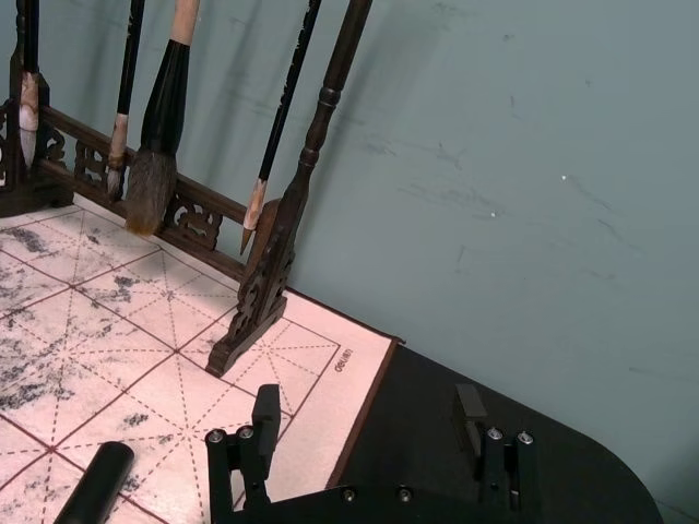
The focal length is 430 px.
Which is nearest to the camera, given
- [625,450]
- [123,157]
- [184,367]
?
[184,367]

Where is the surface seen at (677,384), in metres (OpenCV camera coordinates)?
(0.300, 0.111, 0.386)

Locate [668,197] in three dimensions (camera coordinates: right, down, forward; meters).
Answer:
(0.256, -0.052, 0.338)

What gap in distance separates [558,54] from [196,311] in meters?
0.356

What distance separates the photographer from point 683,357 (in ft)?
1.235

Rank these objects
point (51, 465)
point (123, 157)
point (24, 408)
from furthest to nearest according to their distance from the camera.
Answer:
1. point (123, 157)
2. point (24, 408)
3. point (51, 465)

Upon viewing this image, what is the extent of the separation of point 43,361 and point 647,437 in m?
0.513

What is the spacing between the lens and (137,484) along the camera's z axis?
22.9cm

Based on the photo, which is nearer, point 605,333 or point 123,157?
point 123,157

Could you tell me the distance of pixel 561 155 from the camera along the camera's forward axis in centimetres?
35.0

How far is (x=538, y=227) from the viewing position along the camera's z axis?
0.373 metres

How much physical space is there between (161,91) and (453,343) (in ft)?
1.105

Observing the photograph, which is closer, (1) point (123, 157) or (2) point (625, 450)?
(1) point (123, 157)

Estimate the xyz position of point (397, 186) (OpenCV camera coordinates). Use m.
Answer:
(0.046, -0.070, 0.396)

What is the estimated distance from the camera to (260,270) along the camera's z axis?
305 mm

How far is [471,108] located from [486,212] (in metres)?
0.090

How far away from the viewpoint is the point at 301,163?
0.288 meters

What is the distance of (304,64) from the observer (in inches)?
15.02

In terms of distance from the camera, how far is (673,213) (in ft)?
1.118

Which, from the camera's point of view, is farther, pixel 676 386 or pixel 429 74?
pixel 676 386

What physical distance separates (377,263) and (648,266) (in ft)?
0.766

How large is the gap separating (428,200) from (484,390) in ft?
0.616

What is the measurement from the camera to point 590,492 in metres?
0.324
